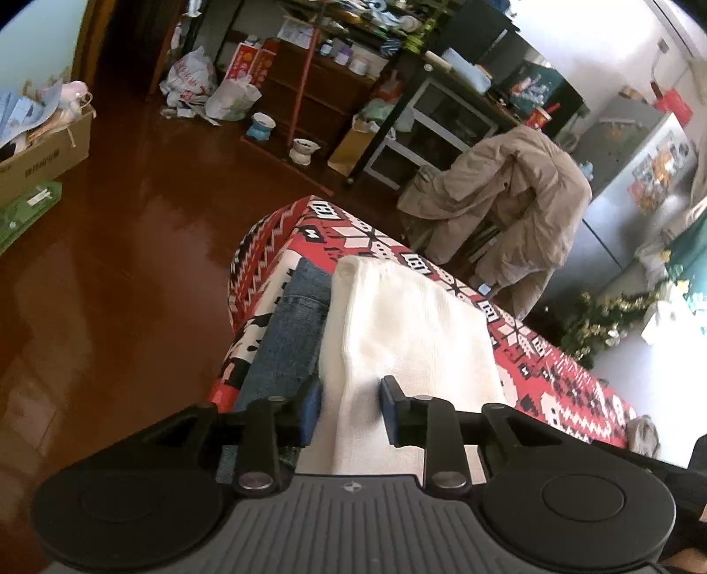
How far is the surface at <578, 237> from where the picture was taken (meters)?
1.340 m
Does the surface at <245, 351> or the surface at <351, 105> sit farther from the camera?
the surface at <351, 105>
So is the surface at <399, 108> further from the camera than 2 m, would you say?
no
the depth at the surface at <482, 260> (meters)?
1.153 m
How long would a straight line from the surface at <482, 260> to the surface at <343, 220> be (meters)?
0.922 m
How far away from the viewer does the surface at <545, 380> sit (meters)?
0.424 m
Give me the range from the camera to the surface at <343, 220>. Answer in meters.
0.376 m
